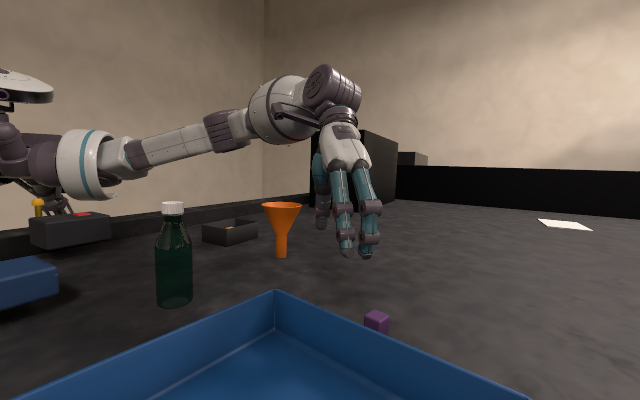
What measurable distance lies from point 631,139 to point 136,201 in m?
6.556

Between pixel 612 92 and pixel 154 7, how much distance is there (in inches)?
244.43

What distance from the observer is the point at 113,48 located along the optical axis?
3.588 meters

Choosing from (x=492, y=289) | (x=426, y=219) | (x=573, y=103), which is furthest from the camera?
(x=573, y=103)

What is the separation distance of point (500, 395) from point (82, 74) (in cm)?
460.3

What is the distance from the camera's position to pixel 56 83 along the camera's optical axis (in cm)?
313.7

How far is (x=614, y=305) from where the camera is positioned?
1.604 ft

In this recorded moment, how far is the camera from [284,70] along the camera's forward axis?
19.094ft

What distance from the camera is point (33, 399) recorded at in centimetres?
19.4

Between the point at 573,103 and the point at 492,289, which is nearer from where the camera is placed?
the point at 492,289

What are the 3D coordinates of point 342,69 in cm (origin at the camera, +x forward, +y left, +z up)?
(521.4, -41.8, 242.6)

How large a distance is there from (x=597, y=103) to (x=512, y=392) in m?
5.021

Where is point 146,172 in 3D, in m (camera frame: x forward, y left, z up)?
(0.953, 0.590, 0.094)

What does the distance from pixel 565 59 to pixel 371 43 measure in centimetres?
278.4

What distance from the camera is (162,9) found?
408.4 centimetres

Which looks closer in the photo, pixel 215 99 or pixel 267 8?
pixel 215 99

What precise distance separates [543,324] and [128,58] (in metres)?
4.877

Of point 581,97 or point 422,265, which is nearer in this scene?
point 422,265

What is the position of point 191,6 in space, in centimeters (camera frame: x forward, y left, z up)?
(447.7, 205.1, 308.9)

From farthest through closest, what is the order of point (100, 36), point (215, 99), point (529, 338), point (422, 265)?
point (215, 99) → point (100, 36) → point (422, 265) → point (529, 338)

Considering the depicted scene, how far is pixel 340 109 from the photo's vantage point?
1.460 ft

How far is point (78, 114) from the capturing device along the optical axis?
3.333 meters

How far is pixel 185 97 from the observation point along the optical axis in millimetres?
4522
